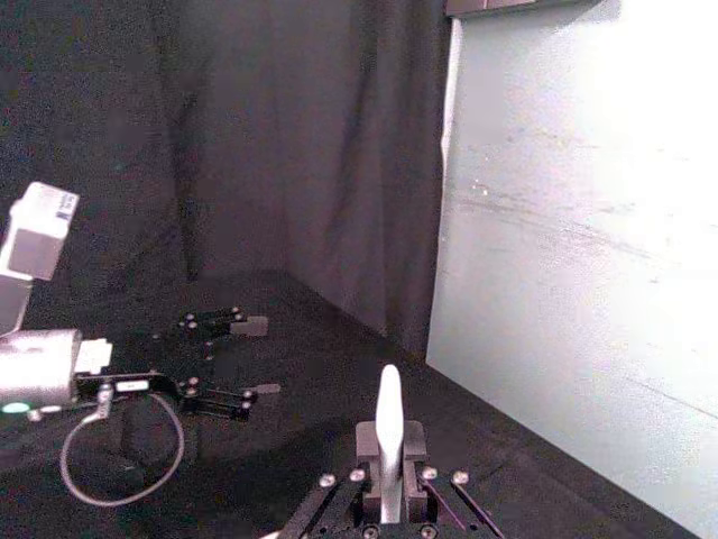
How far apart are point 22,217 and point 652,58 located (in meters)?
0.716

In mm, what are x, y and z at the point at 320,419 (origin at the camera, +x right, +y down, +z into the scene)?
(-41, 163, 482)

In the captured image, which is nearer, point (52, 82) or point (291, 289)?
point (52, 82)

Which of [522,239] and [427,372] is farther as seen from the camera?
[522,239]

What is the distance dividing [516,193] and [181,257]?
0.611 metres

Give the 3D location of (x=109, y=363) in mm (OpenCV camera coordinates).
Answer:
(-192, 72, 339)

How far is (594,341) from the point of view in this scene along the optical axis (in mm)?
715

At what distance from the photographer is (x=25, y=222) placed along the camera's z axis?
23.8cm

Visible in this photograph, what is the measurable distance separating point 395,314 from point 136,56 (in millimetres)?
668

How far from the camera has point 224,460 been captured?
0.418 metres

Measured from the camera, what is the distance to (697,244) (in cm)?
58.2

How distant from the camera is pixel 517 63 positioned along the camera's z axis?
732 millimetres

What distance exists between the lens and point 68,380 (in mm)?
318

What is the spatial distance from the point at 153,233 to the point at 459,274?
0.588 m

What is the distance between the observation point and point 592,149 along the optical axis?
66.4 centimetres

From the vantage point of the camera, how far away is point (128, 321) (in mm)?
673

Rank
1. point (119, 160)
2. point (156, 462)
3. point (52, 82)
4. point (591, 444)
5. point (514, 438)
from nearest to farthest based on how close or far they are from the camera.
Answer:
point (156, 462) → point (514, 438) → point (52, 82) → point (119, 160) → point (591, 444)

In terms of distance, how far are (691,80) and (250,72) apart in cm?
63.3

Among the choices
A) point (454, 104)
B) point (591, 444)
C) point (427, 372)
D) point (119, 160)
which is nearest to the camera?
point (427, 372)

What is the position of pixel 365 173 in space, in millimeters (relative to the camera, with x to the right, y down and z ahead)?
(14, -191, 872)

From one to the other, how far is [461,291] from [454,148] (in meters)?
0.288

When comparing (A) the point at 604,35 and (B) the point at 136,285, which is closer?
(A) the point at 604,35

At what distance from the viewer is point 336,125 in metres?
0.819
